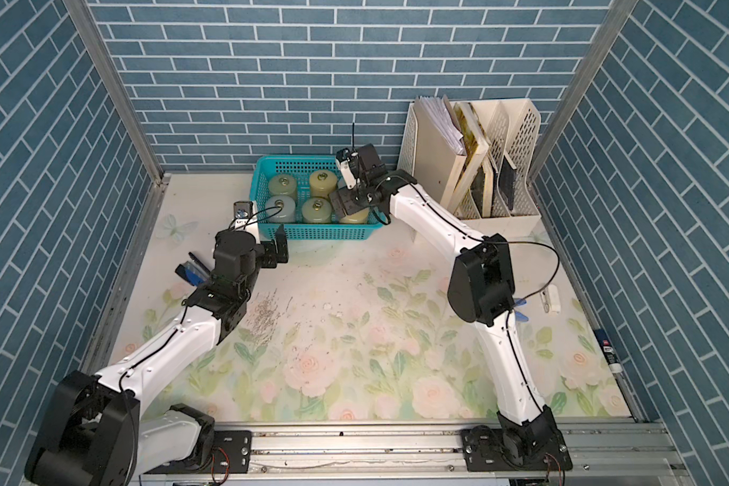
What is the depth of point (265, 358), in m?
0.875
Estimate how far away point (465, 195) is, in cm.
105.4
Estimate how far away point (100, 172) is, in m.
0.980
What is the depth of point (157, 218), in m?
1.132
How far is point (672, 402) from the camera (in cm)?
77.0
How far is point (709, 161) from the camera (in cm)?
68.8
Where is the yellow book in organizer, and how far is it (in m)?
(471, 145), 0.944 m
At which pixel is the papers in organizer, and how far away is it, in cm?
(438, 110), 96.3 cm
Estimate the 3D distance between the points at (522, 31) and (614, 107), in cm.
28.0
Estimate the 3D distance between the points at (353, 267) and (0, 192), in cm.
74.2
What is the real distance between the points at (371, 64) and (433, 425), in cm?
83.6
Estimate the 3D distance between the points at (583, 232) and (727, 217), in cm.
37.4
